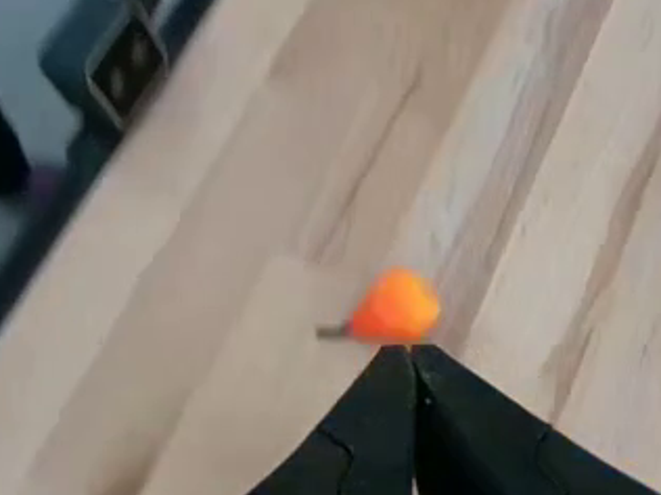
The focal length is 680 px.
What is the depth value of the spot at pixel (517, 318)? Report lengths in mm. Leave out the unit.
287
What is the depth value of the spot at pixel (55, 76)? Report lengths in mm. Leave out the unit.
287
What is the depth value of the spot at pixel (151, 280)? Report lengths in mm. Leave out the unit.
302
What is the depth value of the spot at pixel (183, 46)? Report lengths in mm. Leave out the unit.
341
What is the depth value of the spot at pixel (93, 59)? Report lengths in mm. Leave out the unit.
284
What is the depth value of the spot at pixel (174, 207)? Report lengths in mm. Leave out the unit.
313
